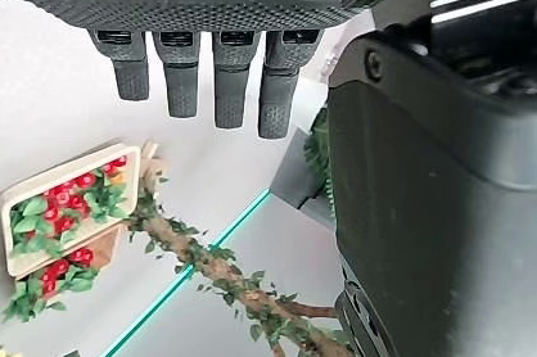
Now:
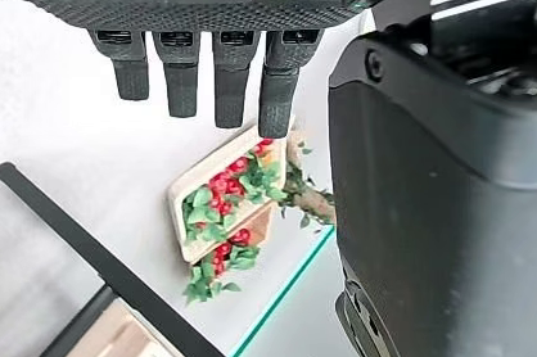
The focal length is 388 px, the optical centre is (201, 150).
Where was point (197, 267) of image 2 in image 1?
[22, 283]
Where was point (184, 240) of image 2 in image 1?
[10, 252]
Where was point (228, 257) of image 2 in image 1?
[62, 277]
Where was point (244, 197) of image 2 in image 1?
[88, 214]
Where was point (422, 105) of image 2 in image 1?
on the gripper
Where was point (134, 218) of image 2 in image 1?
out of view
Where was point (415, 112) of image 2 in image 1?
on the gripper
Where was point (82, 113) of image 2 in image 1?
out of view
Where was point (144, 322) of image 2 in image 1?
out of view
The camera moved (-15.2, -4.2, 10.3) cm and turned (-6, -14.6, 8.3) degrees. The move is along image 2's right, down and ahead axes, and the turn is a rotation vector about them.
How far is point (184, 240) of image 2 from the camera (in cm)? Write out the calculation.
Match in image 1: (10, 252)
Lens distortion: small
With the camera's turn undone = (10, 252) rotated by (6, 14.6, -8.3) degrees = (136, 220)
Parallax in x = 136 - 184 = -48 px
Pixels from centre = 136 - 201 = -65 px
Depth = (focal length · move right - pixels from centre · move ahead) / parallax = (388 · (-15.2) - (-65) · 10.3) / (-48) = (-5897.6 - (-669.5)) / (-48) = -5228.1 / (-48) = 108.9 cm
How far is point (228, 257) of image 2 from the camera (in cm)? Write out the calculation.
Match in image 1: (62, 277)
Lens distortion: small
With the camera's turn undone = (62, 277) rotated by (6, 14.6, -8.3) degrees = (184, 239)
Parallax in x = 184 - 228 = -44 px
Pixels from centre = 184 - 201 = -17 px
Depth = (focal length · move right - pixels from centre · move ahead) / parallax = (388 · (-15.2) - (-17) · 10.3) / (-44) = (-5897.6 - (-175.1)) / (-44) = -5722.5 / (-44) = 130.1 cm
